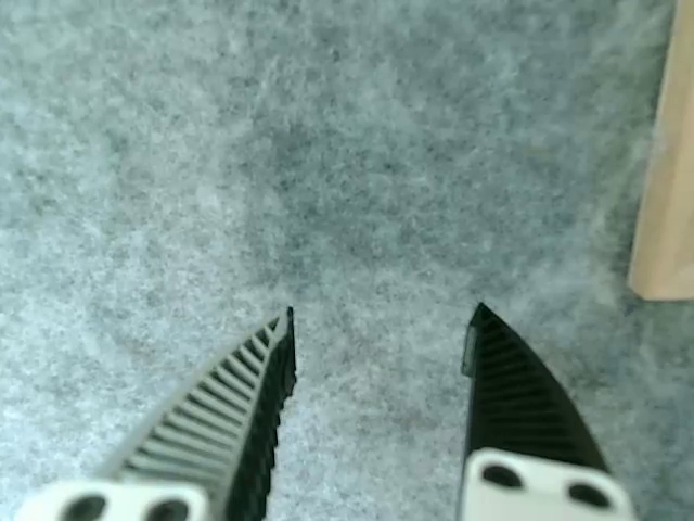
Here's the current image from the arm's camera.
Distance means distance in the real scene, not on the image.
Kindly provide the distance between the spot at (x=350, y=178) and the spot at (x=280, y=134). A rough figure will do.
2 cm.
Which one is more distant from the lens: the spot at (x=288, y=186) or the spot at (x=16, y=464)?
The spot at (x=16, y=464).
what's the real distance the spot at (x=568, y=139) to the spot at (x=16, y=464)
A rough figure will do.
18 cm.
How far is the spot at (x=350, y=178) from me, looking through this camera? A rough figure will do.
12 cm.
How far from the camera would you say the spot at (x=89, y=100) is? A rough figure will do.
11 cm.
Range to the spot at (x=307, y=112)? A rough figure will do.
11 cm.
